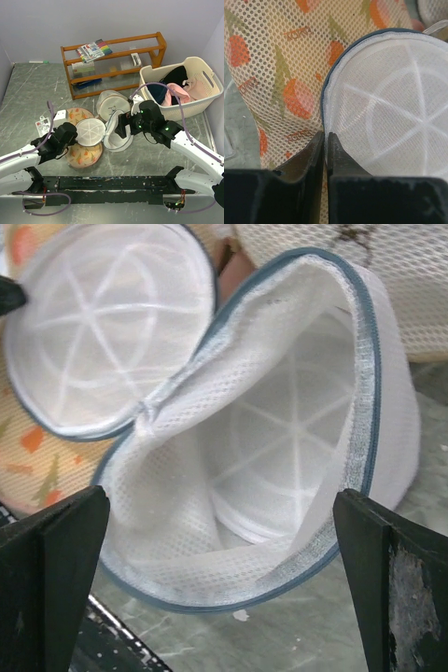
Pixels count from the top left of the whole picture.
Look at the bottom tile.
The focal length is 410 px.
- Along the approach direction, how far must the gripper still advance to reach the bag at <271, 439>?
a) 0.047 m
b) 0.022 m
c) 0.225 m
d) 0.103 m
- d
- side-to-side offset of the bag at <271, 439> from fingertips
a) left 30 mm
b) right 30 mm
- b
